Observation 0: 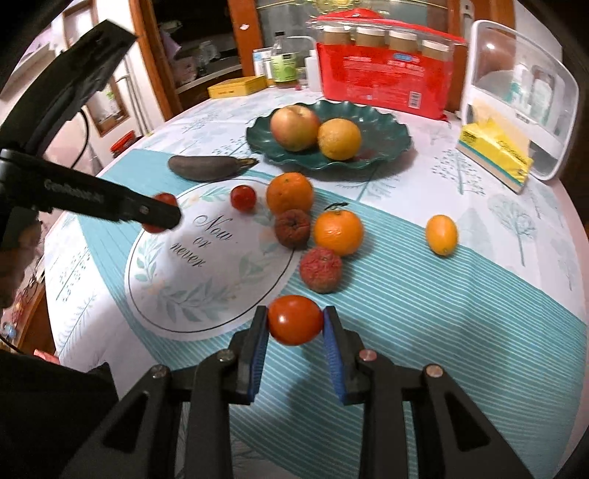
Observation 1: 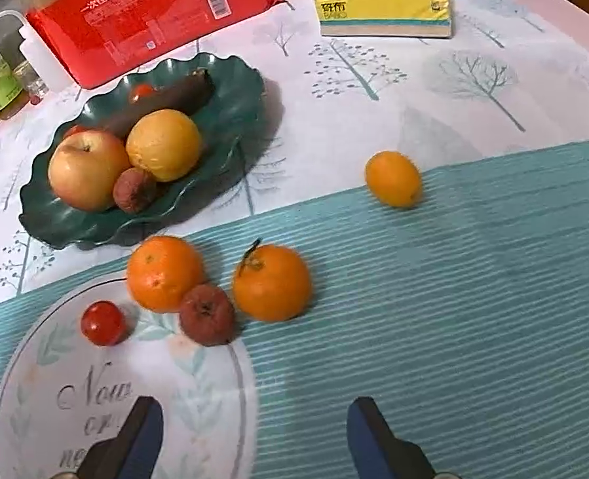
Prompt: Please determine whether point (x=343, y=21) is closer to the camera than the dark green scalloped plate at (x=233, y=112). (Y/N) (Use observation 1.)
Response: N

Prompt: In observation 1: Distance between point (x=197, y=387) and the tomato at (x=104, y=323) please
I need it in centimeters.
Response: That's roughly 6.8 cm.

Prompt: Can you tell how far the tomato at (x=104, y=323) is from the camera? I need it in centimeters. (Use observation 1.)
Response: Approximately 21.0 cm.

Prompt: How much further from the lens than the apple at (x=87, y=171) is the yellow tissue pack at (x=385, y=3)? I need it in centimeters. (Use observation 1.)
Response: About 8.6 cm.

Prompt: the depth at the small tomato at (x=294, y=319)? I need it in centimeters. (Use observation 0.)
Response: Its depth is about 10.5 cm.

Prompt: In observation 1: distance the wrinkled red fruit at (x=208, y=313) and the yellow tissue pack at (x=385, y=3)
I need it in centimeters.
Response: Approximately 33.5 cm.

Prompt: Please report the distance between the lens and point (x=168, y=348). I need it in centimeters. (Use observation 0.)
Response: 14.8 cm.

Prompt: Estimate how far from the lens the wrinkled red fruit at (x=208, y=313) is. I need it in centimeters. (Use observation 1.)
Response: Maybe 19.2 cm.

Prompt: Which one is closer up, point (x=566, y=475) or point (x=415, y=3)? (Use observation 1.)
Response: The nearer one is point (x=566, y=475).

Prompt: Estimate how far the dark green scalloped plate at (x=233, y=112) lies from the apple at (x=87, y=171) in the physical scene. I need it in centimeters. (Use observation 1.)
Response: Straight line: 12.8 cm.

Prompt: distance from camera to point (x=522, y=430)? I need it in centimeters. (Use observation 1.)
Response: It's roughly 14.7 cm from the lens.

